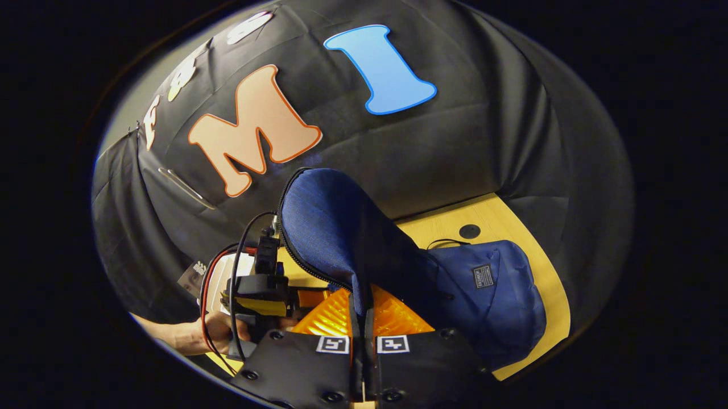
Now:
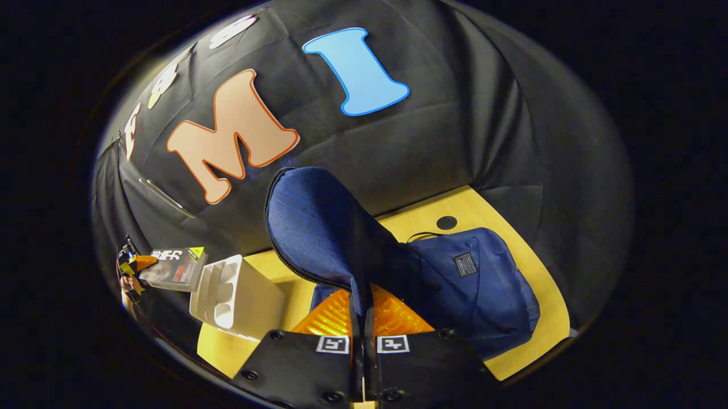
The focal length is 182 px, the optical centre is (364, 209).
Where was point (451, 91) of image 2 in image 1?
[479, 92]
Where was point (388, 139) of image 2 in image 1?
[414, 140]
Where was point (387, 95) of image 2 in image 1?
[413, 94]
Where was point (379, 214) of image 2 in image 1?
[400, 218]
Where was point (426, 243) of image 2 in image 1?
[446, 252]
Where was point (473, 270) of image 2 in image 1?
[490, 282]
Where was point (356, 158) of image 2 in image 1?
[380, 159]
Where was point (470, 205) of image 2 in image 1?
[495, 215]
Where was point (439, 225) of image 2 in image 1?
[462, 233]
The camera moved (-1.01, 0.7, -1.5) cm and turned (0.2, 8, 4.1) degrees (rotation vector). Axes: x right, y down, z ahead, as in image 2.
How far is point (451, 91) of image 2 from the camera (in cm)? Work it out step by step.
Same point in image 1: (479, 92)
Lens distortion: too large to triangulate
Depth by eye ≈ 31.4 cm
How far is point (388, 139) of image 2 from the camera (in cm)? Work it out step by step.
Same point in image 1: (414, 140)
Lens distortion: too large to triangulate
Depth by eye ≈ 39.2 cm
